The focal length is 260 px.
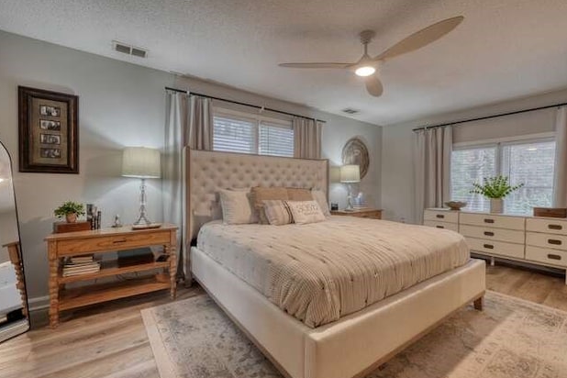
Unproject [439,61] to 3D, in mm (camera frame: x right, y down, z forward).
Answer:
(1671, -1353, 2742)

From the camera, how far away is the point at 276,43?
8.06 feet

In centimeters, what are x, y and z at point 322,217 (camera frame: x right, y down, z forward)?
(48, 36, 314)

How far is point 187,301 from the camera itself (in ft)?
8.44

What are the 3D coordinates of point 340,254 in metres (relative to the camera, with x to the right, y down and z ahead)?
(0.35, 0.40, 1.58)

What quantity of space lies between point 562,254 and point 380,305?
3.23 metres

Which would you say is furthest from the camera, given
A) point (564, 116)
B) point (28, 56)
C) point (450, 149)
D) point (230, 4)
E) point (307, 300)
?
point (450, 149)

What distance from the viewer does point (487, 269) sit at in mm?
3647

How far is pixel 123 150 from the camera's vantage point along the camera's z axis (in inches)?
112

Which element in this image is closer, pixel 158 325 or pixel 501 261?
pixel 158 325

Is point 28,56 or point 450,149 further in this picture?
point 450,149

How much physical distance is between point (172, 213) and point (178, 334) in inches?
58.5

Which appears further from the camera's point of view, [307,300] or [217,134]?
[217,134]

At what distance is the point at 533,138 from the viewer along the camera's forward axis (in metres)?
3.73

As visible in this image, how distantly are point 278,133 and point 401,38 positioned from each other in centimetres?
217

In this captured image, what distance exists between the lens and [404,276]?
1681mm

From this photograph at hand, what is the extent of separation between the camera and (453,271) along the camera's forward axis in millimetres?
2102

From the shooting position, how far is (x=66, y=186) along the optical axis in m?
2.60

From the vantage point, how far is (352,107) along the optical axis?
4.41 m

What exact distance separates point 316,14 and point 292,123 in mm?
2217

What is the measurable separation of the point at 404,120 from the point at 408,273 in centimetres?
429

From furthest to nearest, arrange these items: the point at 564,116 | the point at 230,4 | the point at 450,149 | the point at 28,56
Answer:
1. the point at 450,149
2. the point at 564,116
3. the point at 28,56
4. the point at 230,4

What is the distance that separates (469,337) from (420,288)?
2.25ft
